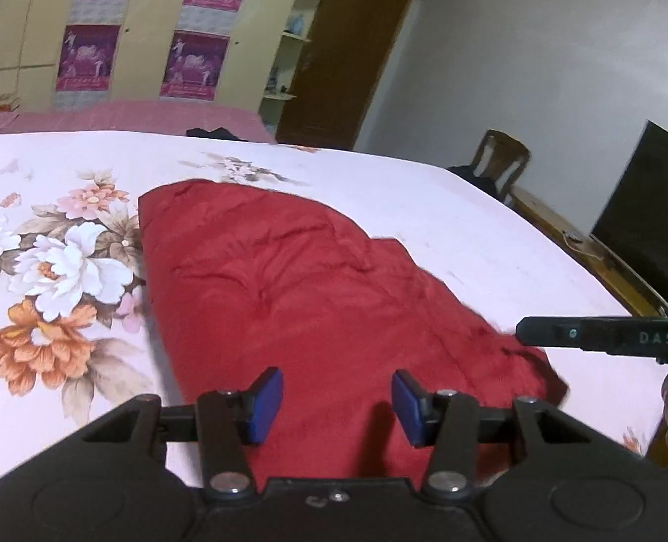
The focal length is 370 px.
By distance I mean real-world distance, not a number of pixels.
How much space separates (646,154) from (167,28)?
2.757 metres

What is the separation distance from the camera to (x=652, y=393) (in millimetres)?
422

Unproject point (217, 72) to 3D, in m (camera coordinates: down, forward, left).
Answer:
(-1.356, 2.166, 0.787)

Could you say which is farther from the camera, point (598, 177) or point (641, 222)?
point (598, 177)

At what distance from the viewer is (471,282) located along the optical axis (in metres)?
0.505

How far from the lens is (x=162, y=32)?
181.3cm

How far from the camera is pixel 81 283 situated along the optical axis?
27.0 centimetres

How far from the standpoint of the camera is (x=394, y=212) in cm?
62.9

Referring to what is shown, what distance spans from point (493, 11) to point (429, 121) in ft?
3.650

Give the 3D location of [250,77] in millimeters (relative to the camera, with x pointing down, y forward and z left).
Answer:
(-1359, 2290, 583)

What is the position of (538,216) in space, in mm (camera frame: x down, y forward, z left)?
(-289, 1659, -1030)

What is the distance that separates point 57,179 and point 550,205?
2.332 meters

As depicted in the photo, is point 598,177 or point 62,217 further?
point 598,177

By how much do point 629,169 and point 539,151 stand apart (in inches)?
30.00

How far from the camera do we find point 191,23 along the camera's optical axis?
73.17 inches

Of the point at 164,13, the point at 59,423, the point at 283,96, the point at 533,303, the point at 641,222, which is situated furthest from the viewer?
the point at 283,96

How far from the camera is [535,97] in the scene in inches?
77.69

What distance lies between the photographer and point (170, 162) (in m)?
0.529

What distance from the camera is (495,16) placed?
211.7cm

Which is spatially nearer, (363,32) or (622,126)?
(622,126)

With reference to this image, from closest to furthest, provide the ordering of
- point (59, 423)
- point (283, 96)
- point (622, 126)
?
point (59, 423) → point (622, 126) → point (283, 96)

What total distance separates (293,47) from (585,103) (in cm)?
221.5

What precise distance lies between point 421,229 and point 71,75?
2421 mm
